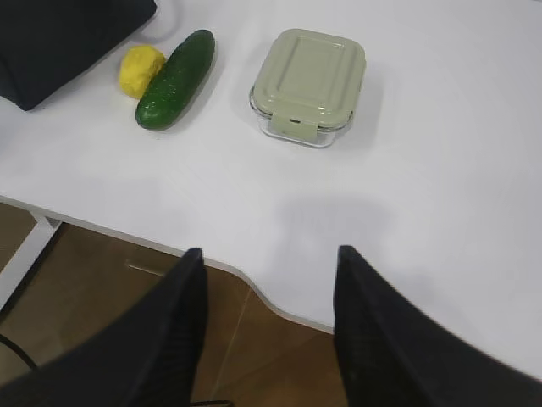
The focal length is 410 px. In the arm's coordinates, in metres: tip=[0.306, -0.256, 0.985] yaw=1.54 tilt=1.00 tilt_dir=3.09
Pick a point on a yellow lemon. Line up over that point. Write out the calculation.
Yellow lemon: at (144, 61)
Where the gripper would land: (250, 389)
Offset right in the image ≈ -0.123 m
Offset up in the image ≈ 0.326 m
Image right, in the arm's axes = (cos(yaw), sin(yaw)) = (cos(1.54), sin(1.54)) = (0.031, 1.000)
Image up, in the arm's axes = (-sin(yaw), cos(yaw)) = (-1.000, 0.031)
Move = offset right × image right + offset up × image up = -0.123 × (0.031, 1.000) + 0.326 × (-1.000, 0.031) = (-0.330, -0.113) m
New position = tip + move = (0.306, -0.256) + (-0.330, -0.113) = (-0.024, -0.369) m
Distance to move = √((-0.330)² + (-0.113)²) = 0.349 m
Lined up to begin with (within 0.02 m)? 0.349 ≥ 0.02, so no
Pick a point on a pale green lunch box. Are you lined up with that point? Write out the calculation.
Pale green lunch box: at (307, 86)
Where the gripper would land: (250, 389)
Offset right in the image ≈ 0.055 m
Offset up in the image ≈ 0.277 m
Image right, in the arm's axes = (cos(yaw), sin(yaw)) = (cos(1.54), sin(1.54)) = (0.031, 1.000)
Image up, in the arm's axes = (-sin(yaw), cos(yaw)) = (-1.000, 0.031)
Move = offset right × image right + offset up × image up = 0.055 × (0.031, 1.000) + 0.277 × (-1.000, 0.031) = (-0.275, 0.064) m
New position = tip + move = (0.306, -0.256) + (-0.275, 0.064) = (0.031, -0.192) m
Distance to move = √((-0.275)² + 0.064²) = 0.282 m
Lined up (within 0.02 m)? 0.282 ≥ 0.02, so no
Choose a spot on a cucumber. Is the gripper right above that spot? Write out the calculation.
Cucumber: at (170, 91)
Where the gripper would land: (250, 389)
Offset right in the image ≈ -0.090 m
Offset up in the image ≈ 0.283 m
Image right, in the arm's axes = (cos(yaw), sin(yaw)) = (cos(1.54), sin(1.54)) = (0.031, 1.000)
Image up, in the arm's axes = (-sin(yaw), cos(yaw)) = (-1.000, 0.031)
Move = offset right × image right + offset up × image up = -0.090 × (0.031, 1.000) + 0.283 × (-1.000, 0.031) = (-0.286, -0.081) m
New position = tip + move = (0.306, -0.256) + (-0.286, -0.081) = (0.020, -0.337) m
Distance to move = √((-0.286)² + (-0.081)²) = 0.297 m
Lined up (within 0.02 m)? 0.297 ≥ 0.02, so no
